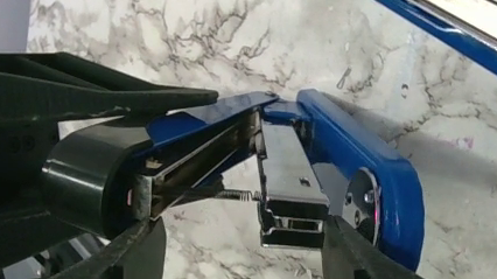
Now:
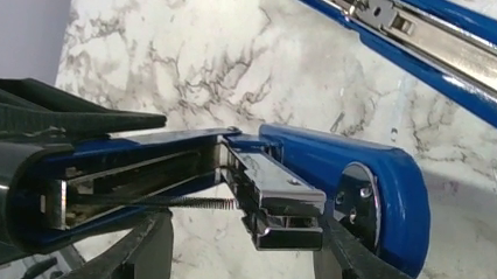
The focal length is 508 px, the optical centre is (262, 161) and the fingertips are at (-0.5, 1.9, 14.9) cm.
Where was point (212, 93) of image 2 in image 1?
[206, 48]
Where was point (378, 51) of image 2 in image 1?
[386, 5]
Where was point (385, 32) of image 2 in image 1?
out of view
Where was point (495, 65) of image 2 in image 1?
out of view
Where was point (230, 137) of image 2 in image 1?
[265, 107]
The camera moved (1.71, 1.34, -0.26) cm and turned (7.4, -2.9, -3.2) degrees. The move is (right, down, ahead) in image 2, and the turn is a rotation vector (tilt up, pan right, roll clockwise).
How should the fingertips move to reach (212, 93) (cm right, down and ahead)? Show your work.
Match in image 1: (206, 48)
Lens distortion: small
Without the rotation = (206, 48) rotated by (-7.4, 2.9, 3.2) degrees = (237, 113)
Parallax in x = 237 - 212 = 25 px
Pixels from centre = 237 - 262 = -25 px
Depth = (focal length · move right - pixels from centre · move ahead) / parallax = (508 · 1.71 - (-25) · (-0.26)) / 25 = (868.68 - 6.5) / 25 = 862.18 / 25 = 34.5 cm
Right of the camera = (x - centre x) · depth / focal length = (212 - 262) · 34.5 / 508 = -3.4 cm
Down from the camera = (y - centre y) · depth / focal length = (93 - 161) · 34.5 / 508 = -4.6 cm
From the fingertips = (right, down, depth) - fingertips = (-3.4, -4.6, 34.5) - (-0.5, 1.9, 14.9) = (-2.9, -6.5, 19.6) cm
Between the fingers? no
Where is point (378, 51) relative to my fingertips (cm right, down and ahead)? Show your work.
Match in image 1: (386, 5)
Lens distortion: small
Without the rotation = (386, 5) rotated by (-7.4, 2.9, 3.2) degrees = (416, 80)
Parallax in x = 416 - 378 = 38 px
Pixels from centre = 416 - 262 = 154 px
Depth = (focal length · move right - pixels from centre · move ahead) / parallax = (508 · 1.71 - 154 · (-0.26)) / 38 = (868.68 - (-40.04)) / 38 = 908.72 / 38 = 23.9 cm
Right of the camera = (x - centre x) · depth / focal length = (378 - 262) · 23.9 / 508 = 5.5 cm
Down from the camera = (y - centre y) · depth / focal length = (51 - 161) · 23.9 / 508 = -5.2 cm
From the fingertips = (right, down, depth) - fingertips = (5.5, -5.2, 23.9) - (-0.5, 1.9, 14.9) = (6.0, -7.1, 9.0) cm
Between the fingers? no
